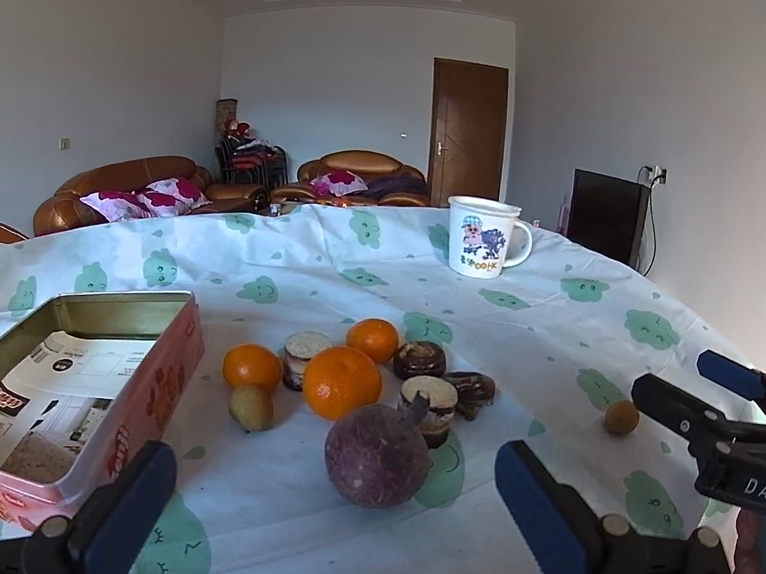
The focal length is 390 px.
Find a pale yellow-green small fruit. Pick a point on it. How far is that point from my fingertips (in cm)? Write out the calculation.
Where the fingertips would meet: at (333, 434), depth ~ 13.1 cm
Pale yellow-green small fruit: at (251, 408), depth ~ 20.9 cm
Ahead = object depth - fingertip depth = 20.9 - 13.1 = 7.8 cm
Right of the fingertips ~ -4.6 cm
Down from the fingertips ~ 0.6 cm
Total distance = sqrt(ahead**2 + right**2 + down**2) = sqrt(7.8**2 + (-4.6)**2 + 0.6**2) = 9.1 cm
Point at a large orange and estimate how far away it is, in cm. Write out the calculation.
Location: (342, 383)
Opposite edges: (304, 397), (377, 364)
Span in the image = sqrt((377 - 304)**2 + (397 - 364)**2) = 80 px
True span ~ 4.7 cm
Depth = focal length * true span / span in the image = 390 * 4.7 / 80 = 22.9 cm
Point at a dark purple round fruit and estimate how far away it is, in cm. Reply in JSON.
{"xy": [376, 458], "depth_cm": 15.3}
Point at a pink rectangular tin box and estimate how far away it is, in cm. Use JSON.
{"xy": [56, 402], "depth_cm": 22.0}
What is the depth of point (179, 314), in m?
0.24
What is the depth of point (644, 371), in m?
0.28
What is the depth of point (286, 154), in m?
4.23
